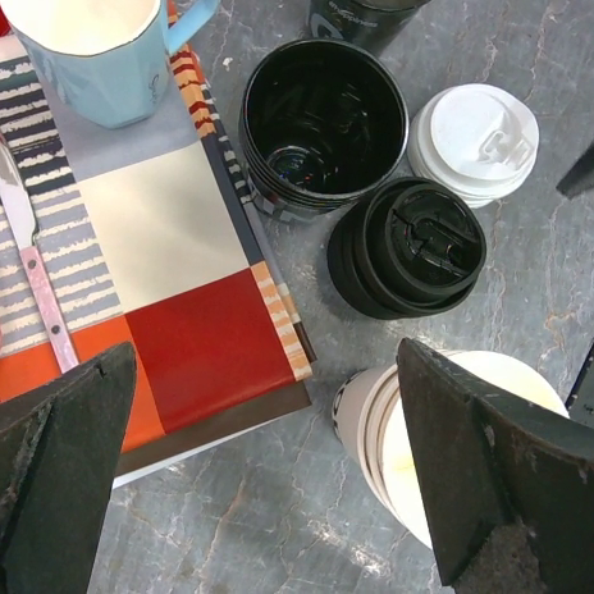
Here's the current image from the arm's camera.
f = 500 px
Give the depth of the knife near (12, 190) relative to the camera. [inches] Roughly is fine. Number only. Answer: 13
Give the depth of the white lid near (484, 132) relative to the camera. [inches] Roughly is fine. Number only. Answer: 14
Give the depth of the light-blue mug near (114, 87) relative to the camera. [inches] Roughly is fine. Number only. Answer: 11
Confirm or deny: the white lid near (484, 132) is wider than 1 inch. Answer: Yes
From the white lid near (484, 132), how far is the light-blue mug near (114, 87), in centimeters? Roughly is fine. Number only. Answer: 25
